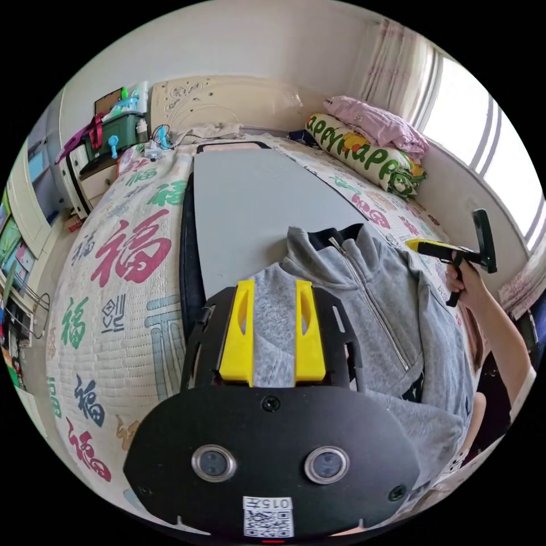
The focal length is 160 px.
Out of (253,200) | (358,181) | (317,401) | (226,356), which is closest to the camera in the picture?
(317,401)

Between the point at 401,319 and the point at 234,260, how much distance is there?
1.141ft

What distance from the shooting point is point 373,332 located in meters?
0.236

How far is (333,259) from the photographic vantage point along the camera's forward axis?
0.961ft

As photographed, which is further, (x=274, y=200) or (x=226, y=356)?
(x=274, y=200)

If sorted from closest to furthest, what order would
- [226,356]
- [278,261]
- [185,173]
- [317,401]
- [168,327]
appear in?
[317,401] < [226,356] < [168,327] < [278,261] < [185,173]

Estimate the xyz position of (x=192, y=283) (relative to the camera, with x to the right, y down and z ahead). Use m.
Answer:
(-0.136, 0.008, 0.245)

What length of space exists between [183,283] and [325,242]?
0.926ft

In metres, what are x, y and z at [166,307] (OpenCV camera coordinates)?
(-0.176, 0.047, 0.223)

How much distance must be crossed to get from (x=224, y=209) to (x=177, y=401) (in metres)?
0.393

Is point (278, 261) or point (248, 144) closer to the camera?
point (278, 261)

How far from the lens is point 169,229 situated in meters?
0.323

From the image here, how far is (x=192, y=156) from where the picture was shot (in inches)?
25.23

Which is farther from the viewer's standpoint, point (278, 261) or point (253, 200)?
point (253, 200)

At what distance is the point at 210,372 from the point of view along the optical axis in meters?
0.060

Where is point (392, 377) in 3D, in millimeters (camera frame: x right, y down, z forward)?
(195, 163, 190)

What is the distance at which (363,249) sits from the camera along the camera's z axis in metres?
0.326

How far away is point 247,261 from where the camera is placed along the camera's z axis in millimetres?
282

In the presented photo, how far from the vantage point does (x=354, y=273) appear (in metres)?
0.288

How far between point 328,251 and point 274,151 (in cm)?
88.2

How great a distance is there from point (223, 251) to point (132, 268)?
8.04 inches

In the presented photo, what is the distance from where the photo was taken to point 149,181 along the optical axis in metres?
0.473

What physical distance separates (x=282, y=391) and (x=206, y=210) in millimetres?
404
